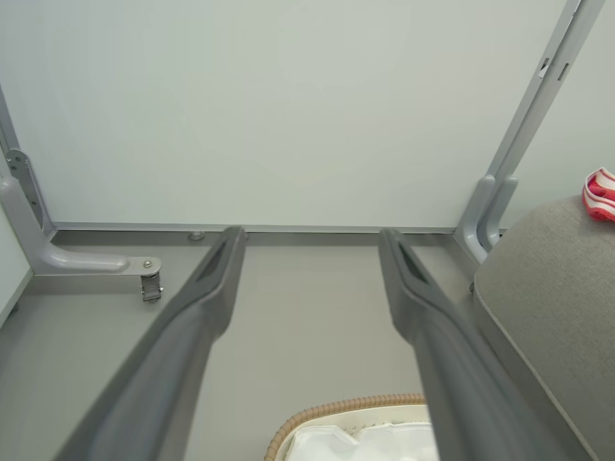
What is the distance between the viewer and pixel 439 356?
0.244 ft

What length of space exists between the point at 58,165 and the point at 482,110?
2.834 ft

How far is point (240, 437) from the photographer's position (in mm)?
492

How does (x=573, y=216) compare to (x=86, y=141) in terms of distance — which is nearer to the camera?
(x=573, y=216)

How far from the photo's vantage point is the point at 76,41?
526 millimetres

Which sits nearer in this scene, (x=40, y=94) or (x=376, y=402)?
(x=376, y=402)

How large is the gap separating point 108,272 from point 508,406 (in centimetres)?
71.6

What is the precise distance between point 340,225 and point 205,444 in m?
0.537

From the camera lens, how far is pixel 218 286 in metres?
0.090

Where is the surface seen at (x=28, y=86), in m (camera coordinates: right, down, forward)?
(-0.474, -0.246, 0.552)

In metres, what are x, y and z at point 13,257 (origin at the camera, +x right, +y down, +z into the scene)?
(-0.497, 0.045, 0.540)

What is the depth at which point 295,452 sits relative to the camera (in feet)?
1.261

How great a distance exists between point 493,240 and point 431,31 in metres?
0.532

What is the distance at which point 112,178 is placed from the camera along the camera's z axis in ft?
2.198

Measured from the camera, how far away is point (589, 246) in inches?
18.13

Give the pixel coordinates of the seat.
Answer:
(603, 334)

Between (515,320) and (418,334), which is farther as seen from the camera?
(515,320)

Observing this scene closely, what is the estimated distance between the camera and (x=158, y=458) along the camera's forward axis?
55 mm
